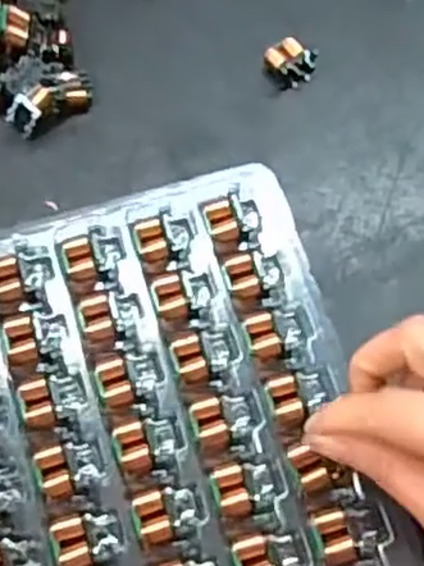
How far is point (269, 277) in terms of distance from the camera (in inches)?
13.65

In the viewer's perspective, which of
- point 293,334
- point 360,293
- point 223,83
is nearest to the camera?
point 293,334

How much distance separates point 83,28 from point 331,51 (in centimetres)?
12.9

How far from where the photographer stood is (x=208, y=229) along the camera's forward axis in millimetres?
353

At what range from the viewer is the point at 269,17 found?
0.429 metres

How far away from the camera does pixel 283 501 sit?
1.029 ft

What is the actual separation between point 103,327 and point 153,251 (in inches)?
1.56

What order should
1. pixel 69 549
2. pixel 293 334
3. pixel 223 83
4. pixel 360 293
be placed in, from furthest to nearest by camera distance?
pixel 223 83 > pixel 360 293 > pixel 293 334 > pixel 69 549

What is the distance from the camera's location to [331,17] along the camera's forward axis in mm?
430

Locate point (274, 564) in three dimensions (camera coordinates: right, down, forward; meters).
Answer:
(0.024, 0.106, 0.303)

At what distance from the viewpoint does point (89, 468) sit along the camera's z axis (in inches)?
12.38

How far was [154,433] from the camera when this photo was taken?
32.1 centimetres

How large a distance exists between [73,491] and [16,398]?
0.045m

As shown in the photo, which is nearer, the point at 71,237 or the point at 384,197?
the point at 71,237

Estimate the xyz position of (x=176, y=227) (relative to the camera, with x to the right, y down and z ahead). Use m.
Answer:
(-0.016, -0.024, 0.352)

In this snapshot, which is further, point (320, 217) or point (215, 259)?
point (320, 217)

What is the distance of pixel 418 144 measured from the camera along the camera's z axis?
406mm

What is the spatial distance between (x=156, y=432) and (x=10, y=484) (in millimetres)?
60

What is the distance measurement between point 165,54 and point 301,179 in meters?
0.099

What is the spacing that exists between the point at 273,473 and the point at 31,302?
0.122m

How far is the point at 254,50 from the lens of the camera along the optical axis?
422 mm

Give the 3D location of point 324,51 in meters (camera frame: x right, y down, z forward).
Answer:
(0.059, -0.121, 0.423)

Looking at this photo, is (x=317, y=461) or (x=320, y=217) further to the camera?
(x=320, y=217)
